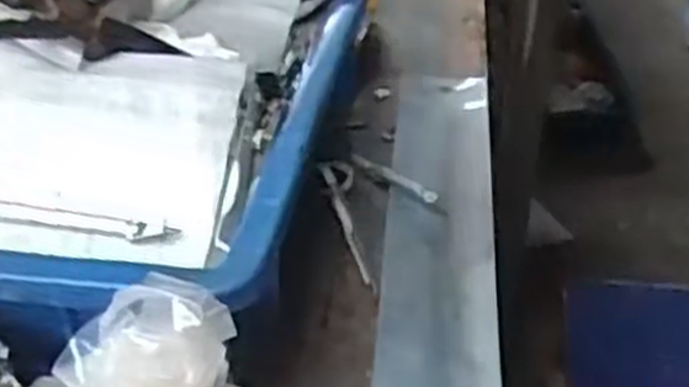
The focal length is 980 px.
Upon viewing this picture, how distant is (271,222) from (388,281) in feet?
0.305

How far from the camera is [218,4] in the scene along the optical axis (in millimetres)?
490

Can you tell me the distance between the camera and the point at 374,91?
0.597m

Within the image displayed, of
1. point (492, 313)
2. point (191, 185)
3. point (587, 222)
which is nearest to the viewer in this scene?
point (191, 185)

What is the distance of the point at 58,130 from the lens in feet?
1.287

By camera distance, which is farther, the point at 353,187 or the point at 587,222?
the point at 587,222

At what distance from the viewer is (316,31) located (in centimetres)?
53.2

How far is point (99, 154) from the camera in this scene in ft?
1.263

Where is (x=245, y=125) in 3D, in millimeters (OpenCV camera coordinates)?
(-41, -29, 415)

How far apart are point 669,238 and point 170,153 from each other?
122.1 centimetres

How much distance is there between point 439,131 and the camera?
552mm

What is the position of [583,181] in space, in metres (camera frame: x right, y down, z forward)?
(0.382, -0.018, 1.538)

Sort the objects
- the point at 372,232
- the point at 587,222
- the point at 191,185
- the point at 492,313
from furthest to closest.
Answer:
1. the point at 587,222
2. the point at 372,232
3. the point at 492,313
4. the point at 191,185

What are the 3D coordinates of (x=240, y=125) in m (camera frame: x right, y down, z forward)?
(-0.043, -0.029, 0.416)

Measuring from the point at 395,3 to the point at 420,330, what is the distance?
1.089 feet

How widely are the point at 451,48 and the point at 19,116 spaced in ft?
1.084

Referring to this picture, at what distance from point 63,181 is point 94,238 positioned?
0.026m

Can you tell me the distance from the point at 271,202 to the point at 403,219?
0.112 m

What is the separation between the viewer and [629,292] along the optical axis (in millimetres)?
1216

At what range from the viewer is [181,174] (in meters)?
0.378

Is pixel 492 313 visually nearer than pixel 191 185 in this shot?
No

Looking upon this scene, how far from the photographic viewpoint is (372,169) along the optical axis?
1.692 ft
